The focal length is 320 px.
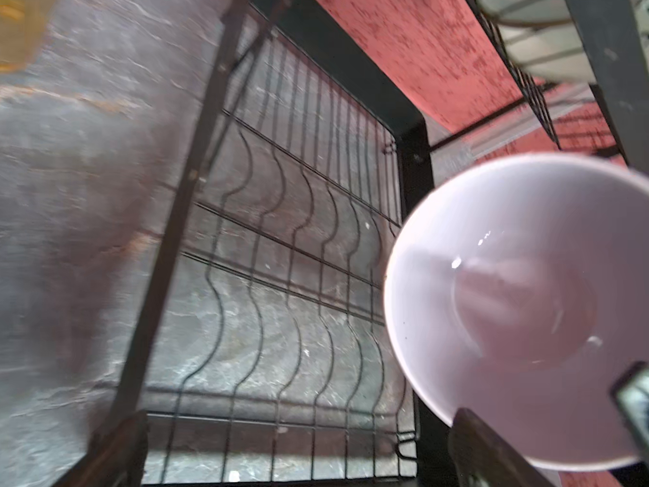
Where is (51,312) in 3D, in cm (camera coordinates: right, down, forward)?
(-15.3, 3.6, 17.1)

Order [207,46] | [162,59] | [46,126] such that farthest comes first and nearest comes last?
[207,46] > [162,59] > [46,126]

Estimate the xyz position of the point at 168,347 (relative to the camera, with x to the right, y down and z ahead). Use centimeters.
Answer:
(-10.4, 6.4, 20.9)

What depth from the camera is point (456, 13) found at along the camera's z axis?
521mm

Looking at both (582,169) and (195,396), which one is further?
(195,396)

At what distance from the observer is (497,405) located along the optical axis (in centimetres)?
15.6

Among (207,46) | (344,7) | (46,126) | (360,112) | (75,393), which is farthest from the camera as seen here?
(344,7)

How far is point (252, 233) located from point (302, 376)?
122mm

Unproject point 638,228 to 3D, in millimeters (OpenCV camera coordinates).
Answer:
(123, -5, 140)

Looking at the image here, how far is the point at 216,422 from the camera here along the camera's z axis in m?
0.217

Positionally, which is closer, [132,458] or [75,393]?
[132,458]

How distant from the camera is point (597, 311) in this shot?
16.3 centimetres

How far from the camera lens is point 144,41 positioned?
26.2cm

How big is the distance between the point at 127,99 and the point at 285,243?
0.164m

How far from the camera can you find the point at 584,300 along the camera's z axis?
16.6 centimetres

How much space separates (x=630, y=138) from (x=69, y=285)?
1.096 ft

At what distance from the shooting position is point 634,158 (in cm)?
21.5

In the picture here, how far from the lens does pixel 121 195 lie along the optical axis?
21.5 centimetres

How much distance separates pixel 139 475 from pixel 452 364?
14.0cm

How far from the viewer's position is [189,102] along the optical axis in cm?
27.7

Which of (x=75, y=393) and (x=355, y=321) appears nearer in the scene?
(x=75, y=393)

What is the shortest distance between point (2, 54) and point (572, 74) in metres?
0.341

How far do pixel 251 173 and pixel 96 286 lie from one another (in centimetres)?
15.7
